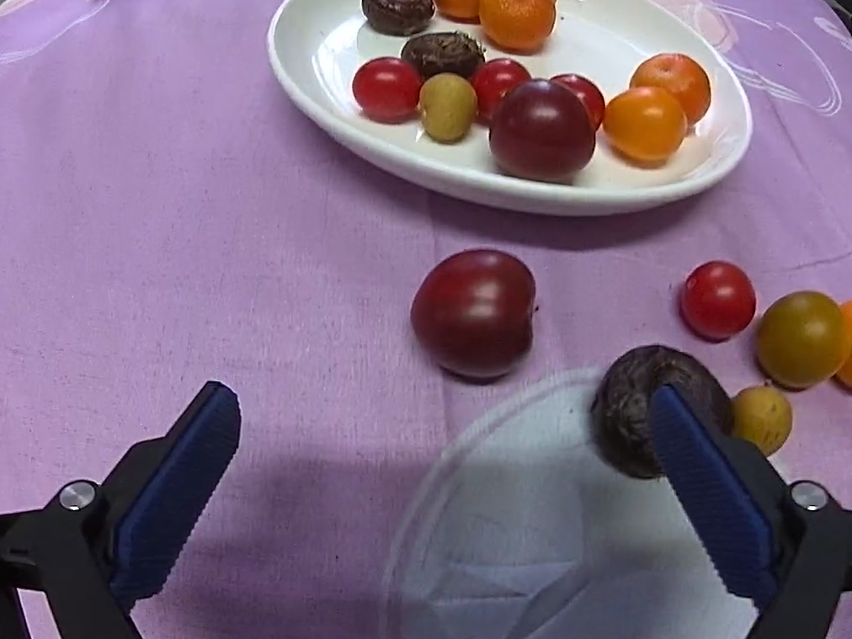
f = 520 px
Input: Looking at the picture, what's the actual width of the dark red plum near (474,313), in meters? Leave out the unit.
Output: 0.036
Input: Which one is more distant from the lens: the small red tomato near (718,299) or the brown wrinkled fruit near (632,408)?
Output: small red tomato
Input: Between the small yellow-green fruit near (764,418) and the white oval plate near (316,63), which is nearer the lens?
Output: small yellow-green fruit
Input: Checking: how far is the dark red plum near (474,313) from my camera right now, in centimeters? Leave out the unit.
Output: 14.6
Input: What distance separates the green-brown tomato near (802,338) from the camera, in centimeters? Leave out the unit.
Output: 15.4
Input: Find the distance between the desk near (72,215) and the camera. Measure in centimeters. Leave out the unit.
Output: 18.8
